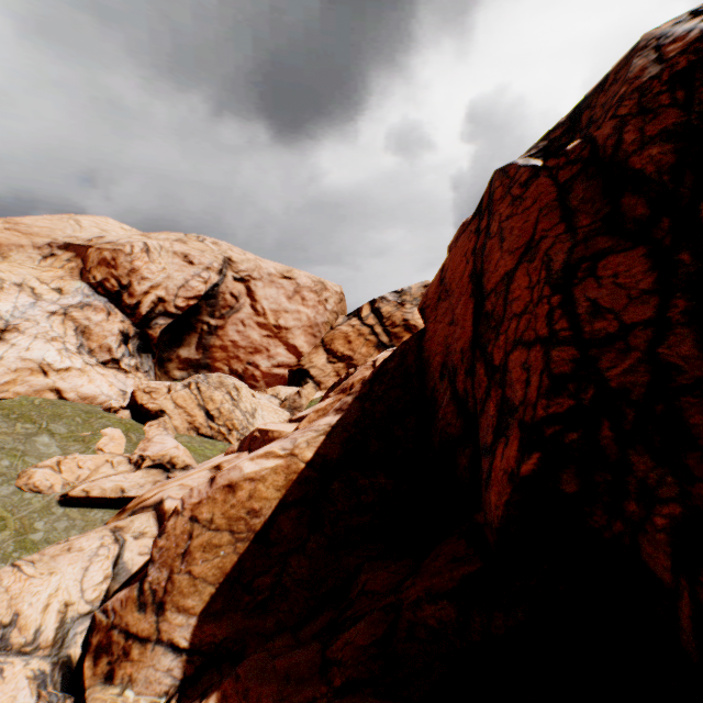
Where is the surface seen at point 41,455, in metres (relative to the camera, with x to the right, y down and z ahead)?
(-16.54, 5.53, 18.73)

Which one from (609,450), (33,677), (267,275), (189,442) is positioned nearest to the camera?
(609,450)

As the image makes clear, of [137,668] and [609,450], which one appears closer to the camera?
[609,450]

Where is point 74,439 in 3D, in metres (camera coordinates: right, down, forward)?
(-16.42, 5.24, 20.81)

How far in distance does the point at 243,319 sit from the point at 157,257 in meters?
10.3

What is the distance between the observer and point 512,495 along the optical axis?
253 inches

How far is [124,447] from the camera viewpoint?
21328 millimetres

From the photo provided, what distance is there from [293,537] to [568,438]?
805 cm

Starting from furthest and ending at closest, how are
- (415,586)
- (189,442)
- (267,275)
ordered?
(267,275) → (189,442) → (415,586)

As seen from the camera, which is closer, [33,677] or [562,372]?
[562,372]

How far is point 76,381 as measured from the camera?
2781 centimetres

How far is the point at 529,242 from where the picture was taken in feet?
27.3

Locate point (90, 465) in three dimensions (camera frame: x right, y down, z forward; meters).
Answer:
(-13.85, 6.03, 18.66)

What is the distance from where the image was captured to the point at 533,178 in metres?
9.09

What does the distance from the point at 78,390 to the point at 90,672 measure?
24491 millimetres

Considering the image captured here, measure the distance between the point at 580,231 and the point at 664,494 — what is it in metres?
5.11

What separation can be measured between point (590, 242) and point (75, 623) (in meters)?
16.0

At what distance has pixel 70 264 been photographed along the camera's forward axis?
112ft

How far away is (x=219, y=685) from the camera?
6.91 m

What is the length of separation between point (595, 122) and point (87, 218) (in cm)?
5175

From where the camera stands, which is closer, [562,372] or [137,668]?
[562,372]

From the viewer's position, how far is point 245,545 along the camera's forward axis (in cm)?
1022

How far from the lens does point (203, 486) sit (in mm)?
11680
